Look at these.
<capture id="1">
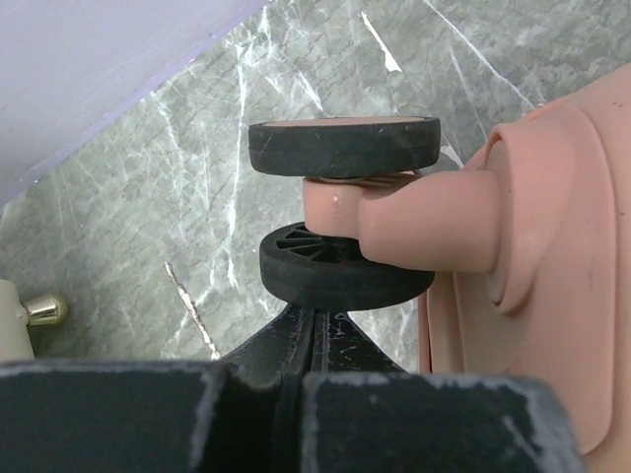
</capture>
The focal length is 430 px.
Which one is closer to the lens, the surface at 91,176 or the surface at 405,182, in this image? surface at 405,182
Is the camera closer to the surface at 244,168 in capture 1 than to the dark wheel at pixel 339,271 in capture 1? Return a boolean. false
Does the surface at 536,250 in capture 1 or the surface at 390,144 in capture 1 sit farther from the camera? surface at 390,144 in capture 1
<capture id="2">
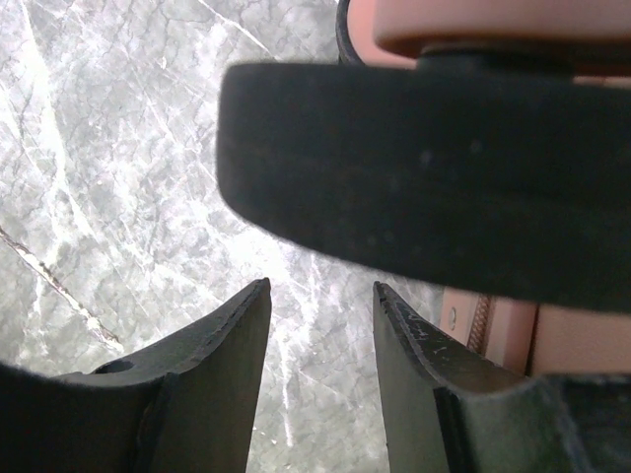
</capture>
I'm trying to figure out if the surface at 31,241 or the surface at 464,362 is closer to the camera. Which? surface at 464,362
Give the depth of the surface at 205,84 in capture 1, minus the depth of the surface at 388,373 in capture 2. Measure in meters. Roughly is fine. 0.22
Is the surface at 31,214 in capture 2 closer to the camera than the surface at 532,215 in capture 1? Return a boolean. false
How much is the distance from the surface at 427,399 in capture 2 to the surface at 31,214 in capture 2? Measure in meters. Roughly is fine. 0.26
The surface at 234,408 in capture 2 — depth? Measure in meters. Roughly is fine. 0.10
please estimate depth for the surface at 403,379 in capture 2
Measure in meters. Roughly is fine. 0.08
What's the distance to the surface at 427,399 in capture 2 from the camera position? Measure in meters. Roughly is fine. 0.06
